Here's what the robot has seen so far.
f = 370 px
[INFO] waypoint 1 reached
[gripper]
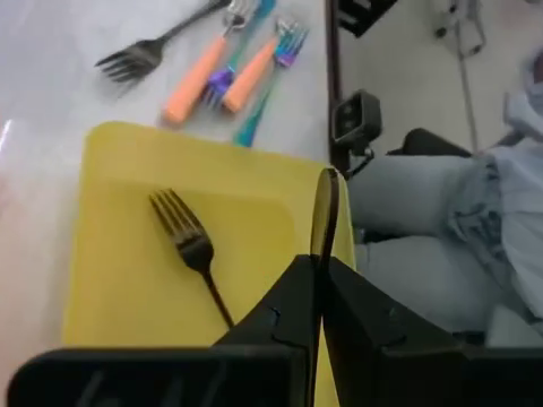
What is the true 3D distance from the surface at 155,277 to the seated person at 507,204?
Around 585 millimeters
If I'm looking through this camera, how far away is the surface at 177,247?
Around 271 millimeters
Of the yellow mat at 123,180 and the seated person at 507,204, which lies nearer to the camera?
The yellow mat
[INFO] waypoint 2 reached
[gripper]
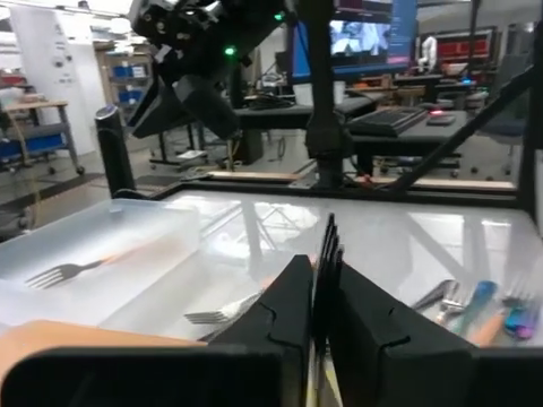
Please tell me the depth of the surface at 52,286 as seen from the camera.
Around 494 millimeters
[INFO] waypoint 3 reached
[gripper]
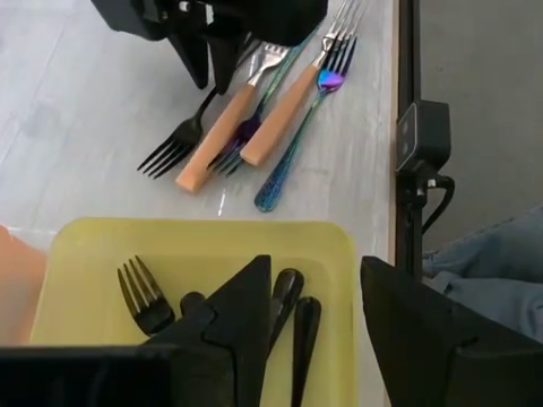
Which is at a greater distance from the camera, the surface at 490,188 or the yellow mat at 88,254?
The surface at 490,188
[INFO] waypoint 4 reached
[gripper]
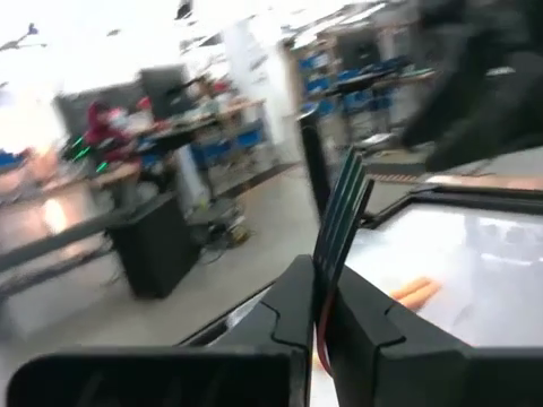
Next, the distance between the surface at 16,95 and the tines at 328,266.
Around 4558 millimeters
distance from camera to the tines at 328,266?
Around 87 millimeters
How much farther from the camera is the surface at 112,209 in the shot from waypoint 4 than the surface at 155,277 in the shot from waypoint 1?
2608 millimeters
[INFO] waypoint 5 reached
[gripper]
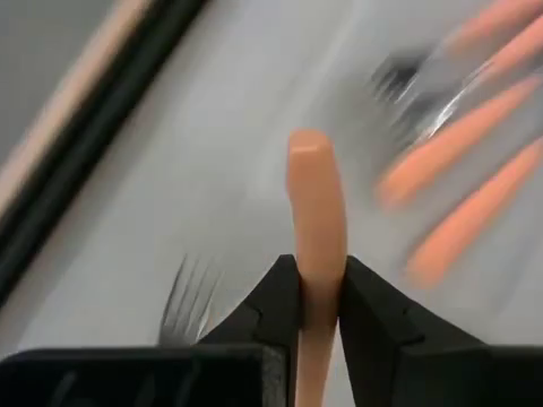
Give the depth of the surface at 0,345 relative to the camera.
Around 199 millimeters
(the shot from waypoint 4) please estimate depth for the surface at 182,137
Around 3361 millimeters
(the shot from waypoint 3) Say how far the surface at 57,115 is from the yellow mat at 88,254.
Around 162 millimeters
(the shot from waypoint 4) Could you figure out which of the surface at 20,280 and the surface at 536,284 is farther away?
The surface at 20,280
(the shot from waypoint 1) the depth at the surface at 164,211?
Around 277 millimeters
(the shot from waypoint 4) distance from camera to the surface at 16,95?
Around 3706 millimeters
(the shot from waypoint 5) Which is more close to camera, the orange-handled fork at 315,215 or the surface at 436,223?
The orange-handled fork at 315,215
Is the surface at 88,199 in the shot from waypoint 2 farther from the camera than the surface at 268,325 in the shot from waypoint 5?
Yes
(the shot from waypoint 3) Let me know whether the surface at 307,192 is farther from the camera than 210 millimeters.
Yes
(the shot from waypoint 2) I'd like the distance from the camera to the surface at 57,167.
Around 5084 millimeters
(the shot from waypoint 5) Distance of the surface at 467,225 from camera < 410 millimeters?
Yes
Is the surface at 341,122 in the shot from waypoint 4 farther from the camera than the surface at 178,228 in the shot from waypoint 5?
Yes
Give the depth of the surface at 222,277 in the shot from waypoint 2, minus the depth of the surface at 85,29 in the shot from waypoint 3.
108 millimeters
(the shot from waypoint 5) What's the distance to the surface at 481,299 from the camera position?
Around 208 millimeters
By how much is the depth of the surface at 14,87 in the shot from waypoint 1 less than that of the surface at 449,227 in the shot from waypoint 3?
866 millimeters
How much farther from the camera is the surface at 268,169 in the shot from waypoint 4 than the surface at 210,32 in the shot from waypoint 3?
4838 millimeters
